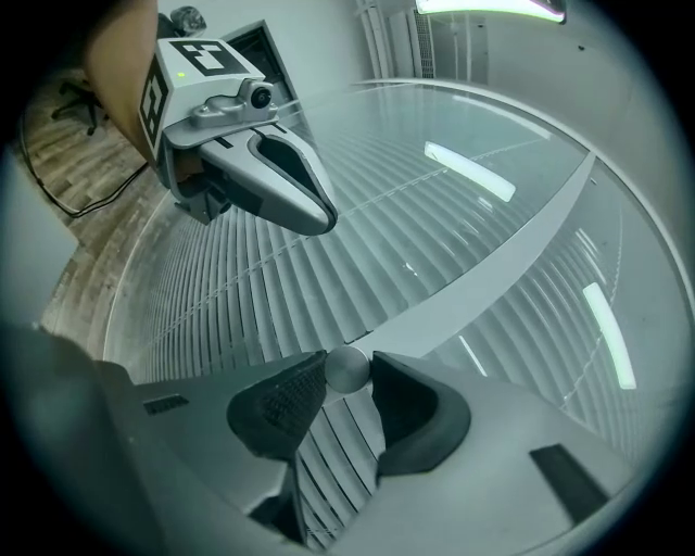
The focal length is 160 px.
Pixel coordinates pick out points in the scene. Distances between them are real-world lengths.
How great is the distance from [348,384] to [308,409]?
0.030m

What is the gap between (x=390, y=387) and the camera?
0.076 m

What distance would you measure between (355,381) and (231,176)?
0.513 feet

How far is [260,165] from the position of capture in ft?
0.279

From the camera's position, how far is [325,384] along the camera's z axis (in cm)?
9.7

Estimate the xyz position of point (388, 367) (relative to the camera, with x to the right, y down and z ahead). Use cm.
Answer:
(2.1, 5.0, 8.1)

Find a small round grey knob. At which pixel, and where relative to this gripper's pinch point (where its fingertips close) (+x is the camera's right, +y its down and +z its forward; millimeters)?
(349, 367), offset (7, 8, -7)

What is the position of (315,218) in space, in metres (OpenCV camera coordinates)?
(-0.022, -0.038, 0.106)

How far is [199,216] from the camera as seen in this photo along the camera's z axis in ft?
0.435

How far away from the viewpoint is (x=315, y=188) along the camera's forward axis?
4.25 inches

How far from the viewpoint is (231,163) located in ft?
0.259

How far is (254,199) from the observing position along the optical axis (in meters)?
0.095

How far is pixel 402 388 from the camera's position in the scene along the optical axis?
6.7 centimetres
